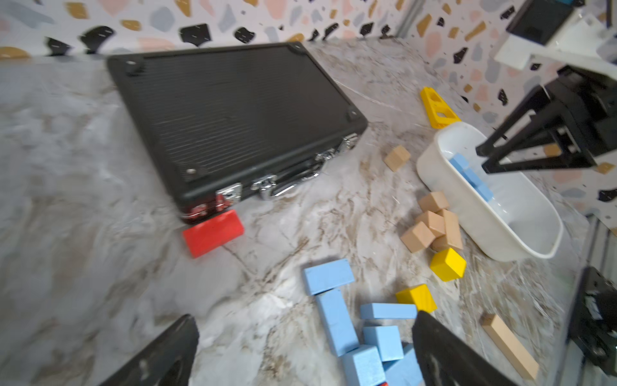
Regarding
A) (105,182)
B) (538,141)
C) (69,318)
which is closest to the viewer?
(69,318)

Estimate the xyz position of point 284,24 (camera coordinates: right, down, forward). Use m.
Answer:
(-0.046, -0.377, 0.496)

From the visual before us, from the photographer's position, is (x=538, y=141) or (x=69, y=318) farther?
(x=538, y=141)

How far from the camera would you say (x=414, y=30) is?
723 millimetres

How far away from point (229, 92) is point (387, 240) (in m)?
0.30

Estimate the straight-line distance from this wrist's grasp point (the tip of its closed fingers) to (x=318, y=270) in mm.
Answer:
170

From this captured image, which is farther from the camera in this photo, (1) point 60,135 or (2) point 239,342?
(1) point 60,135

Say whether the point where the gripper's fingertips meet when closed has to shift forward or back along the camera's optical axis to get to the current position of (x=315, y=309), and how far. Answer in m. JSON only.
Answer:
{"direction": "forward", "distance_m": 0.160}

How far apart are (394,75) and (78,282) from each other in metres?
0.70

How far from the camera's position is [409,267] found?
0.32m

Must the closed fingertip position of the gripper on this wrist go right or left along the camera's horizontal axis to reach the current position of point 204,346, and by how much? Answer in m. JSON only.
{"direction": "left", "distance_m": 0.097}

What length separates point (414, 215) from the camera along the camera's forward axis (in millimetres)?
369

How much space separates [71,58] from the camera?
1.056 feet

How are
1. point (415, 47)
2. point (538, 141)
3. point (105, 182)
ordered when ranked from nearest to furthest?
1. point (538, 141)
2. point (105, 182)
3. point (415, 47)

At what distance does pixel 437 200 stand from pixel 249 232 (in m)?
0.30

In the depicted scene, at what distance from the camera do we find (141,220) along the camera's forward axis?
242mm

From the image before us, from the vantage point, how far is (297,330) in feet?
0.79

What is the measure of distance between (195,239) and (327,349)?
0.18 m

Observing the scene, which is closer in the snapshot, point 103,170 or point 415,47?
point 103,170

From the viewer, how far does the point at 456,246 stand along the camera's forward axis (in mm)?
326

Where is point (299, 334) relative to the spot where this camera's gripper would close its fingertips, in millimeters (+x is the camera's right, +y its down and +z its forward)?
(-6, 87, 143)

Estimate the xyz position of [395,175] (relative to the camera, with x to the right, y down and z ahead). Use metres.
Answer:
(0.167, -0.044, 0.401)

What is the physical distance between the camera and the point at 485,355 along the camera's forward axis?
292 mm

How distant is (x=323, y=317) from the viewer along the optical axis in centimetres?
24.6

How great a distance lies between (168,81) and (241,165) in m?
0.14

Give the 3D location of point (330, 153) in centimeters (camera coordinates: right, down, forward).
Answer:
(3.7, -6.4, 31.7)

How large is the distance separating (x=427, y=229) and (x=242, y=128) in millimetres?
292
